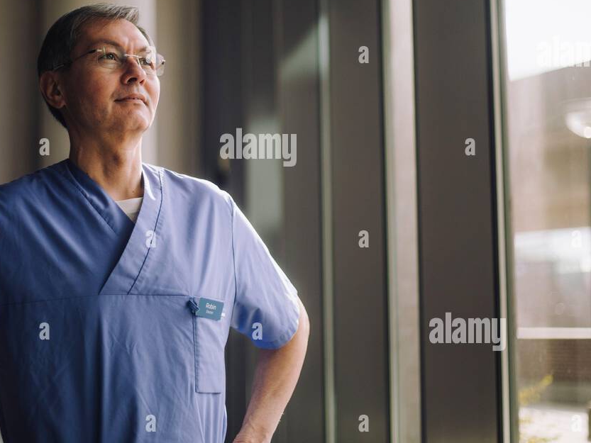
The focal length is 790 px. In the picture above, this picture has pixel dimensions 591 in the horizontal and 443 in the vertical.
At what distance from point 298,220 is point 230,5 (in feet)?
1.95

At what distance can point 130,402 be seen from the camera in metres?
1.28

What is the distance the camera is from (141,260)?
131 cm

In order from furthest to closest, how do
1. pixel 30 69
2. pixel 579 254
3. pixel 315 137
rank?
1. pixel 315 137
2. pixel 30 69
3. pixel 579 254

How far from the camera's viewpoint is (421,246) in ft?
5.08

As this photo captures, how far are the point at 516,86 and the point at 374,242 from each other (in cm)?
53

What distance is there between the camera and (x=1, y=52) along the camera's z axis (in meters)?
1.63

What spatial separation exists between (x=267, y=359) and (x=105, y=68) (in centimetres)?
60

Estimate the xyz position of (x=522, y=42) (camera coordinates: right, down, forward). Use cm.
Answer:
(40, -32, 139)

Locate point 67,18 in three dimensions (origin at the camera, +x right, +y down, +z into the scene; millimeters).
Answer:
(-426, -380, 1437)

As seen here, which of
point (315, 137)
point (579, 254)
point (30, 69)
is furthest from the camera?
point (315, 137)

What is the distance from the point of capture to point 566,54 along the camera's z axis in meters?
1.28

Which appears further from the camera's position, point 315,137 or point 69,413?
point 315,137

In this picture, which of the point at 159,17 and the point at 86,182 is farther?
the point at 159,17

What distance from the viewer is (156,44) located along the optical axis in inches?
59.1

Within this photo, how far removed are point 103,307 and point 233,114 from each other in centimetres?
78

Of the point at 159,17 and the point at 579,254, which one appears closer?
the point at 579,254

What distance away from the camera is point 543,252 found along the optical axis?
1.34 metres

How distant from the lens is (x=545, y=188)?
1.34 meters

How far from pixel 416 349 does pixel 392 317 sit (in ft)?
0.36

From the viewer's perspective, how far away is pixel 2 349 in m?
1.26

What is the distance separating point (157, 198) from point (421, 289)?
1.78ft

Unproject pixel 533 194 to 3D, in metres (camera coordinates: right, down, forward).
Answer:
(0.41, -0.05, 1.37)
